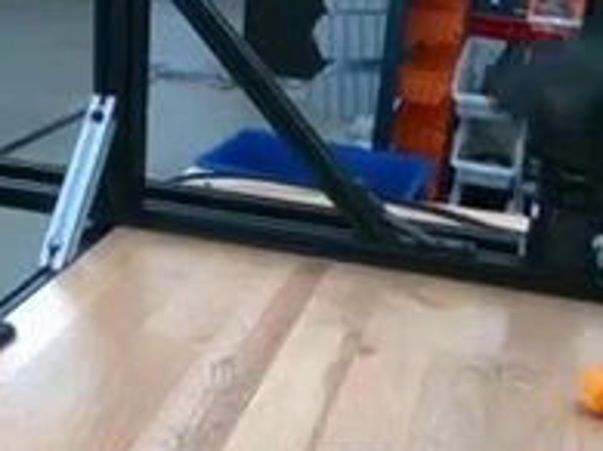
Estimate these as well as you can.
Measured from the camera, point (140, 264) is 77.3cm away.
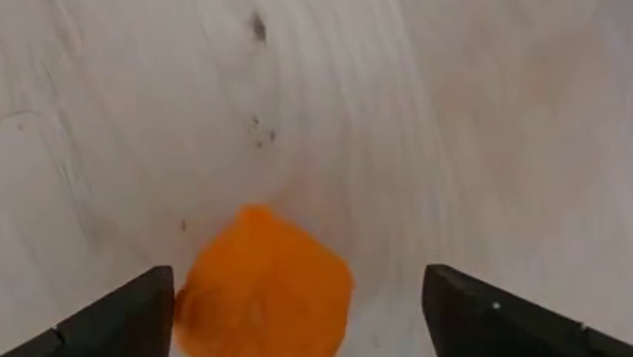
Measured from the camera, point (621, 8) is 13.9cm away.
